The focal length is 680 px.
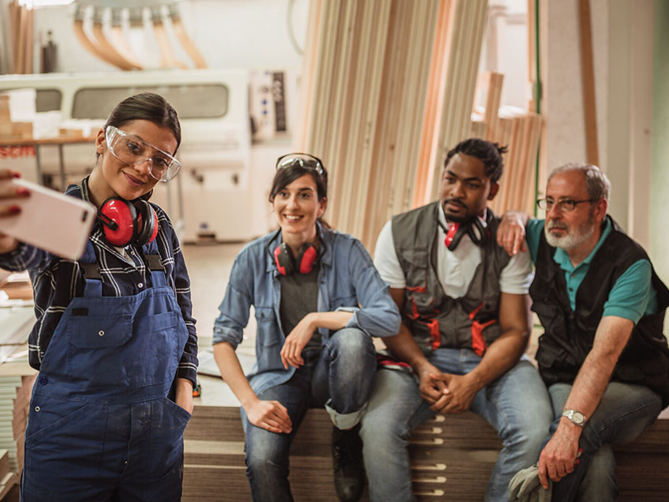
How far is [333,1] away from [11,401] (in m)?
2.37

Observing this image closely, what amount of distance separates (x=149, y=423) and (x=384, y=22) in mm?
2553

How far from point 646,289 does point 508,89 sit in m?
5.45

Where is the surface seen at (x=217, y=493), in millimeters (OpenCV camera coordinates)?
(-457, 947, 2646)

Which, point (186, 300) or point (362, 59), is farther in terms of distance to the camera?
point (362, 59)

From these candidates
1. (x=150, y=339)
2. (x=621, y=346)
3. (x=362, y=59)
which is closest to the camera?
(x=150, y=339)

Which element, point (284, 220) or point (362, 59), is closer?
point (284, 220)

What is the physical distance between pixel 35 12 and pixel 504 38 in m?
5.25

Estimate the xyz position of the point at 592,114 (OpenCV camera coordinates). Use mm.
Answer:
(1439, -765, 3821)

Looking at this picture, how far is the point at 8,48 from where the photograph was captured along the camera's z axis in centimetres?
771

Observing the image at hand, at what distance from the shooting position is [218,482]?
104 inches

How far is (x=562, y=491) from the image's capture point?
2.29 metres

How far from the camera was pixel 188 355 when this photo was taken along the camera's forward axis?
1822mm

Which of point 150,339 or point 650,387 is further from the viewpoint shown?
point 650,387

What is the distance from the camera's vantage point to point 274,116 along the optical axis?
24.0 feet

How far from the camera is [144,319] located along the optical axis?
5.18ft

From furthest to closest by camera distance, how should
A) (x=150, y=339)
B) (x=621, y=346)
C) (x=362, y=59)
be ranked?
(x=362, y=59) > (x=621, y=346) > (x=150, y=339)

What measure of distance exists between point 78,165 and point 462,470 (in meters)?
5.46

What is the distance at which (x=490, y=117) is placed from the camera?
3.84 m

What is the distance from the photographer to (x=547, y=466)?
88.5 inches

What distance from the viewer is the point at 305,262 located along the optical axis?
2.50 meters

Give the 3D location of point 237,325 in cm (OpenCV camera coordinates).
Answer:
(-35, 27, 249)

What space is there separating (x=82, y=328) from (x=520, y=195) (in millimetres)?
3152
